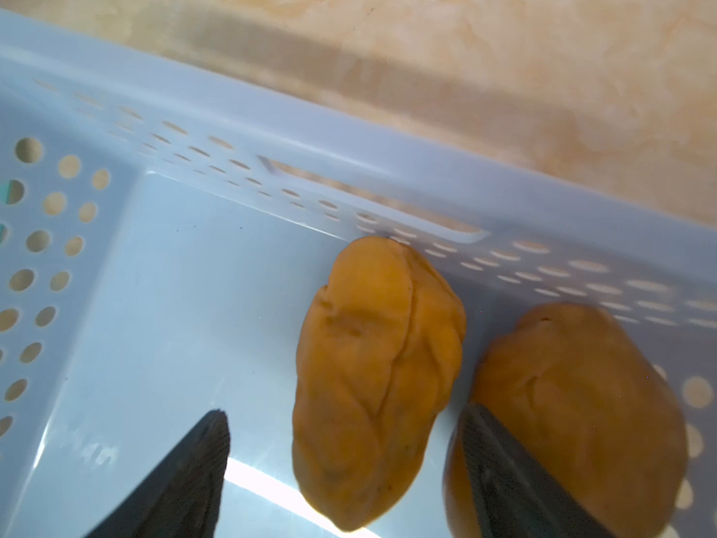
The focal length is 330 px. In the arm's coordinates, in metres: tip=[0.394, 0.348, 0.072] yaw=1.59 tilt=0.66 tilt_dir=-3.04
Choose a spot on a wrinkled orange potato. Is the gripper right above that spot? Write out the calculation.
Wrinkled orange potato: at (378, 358)
Where the gripper would land: (348, 427)
Gap right in the picture ≈ 0.009 m
Gap up in the picture ≈ 0.018 m
Picture right, in the arm's axes = (cos(yaw), sin(yaw)) = (cos(1.59), sin(1.59)) = (-0.019, 1.000)
Picture up, in the arm's axes = (-sin(yaw), cos(yaw)) = (-1.000, -0.019)
Move = gap right × picture right + gap up × picture up = 0.009 × (-0.019, 1.000) + 0.018 × (-1.000, -0.019) = (-0.018, 0.009) m
Goal = tip + move = (0.394, 0.348) + (-0.018, 0.009) = (0.376, 0.357) m
Distance to move = √((-0.018)² + 0.009²) = 0.02012 m
Lined up (within 0.02 m)? 0.02012 ≥ 0.02, so no
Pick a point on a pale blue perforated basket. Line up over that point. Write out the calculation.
Pale blue perforated basket: at (118, 240)
Where the gripper would land: (348, 427)
Gap right in the picture ≈ -0.112 m
Gap up in the picture ≈ 0.060 m
Picture right, in the arm's axes = (cos(yaw), sin(yaw)) = (cos(1.59), sin(1.59)) = (-0.019, 1.000)
Picture up, in the arm's axes = (-sin(yaw), cos(yaw)) = (-1.000, -0.019)
Move = gap right × picture right + gap up × picture up = -0.112 × (-0.019, 1.000) + 0.060 × (-1.000, -0.019) = (-0.058, -0.113) m
Goal = tip + move = (0.394, 0.348) + (-0.058, -0.113) = (0.336, 0.235) m
Distance to move = √((-0.058)² + (-0.113)²) = 0.127 m
Already lined up (within 0.02 m)? 0.127 ≥ 0.02, so no
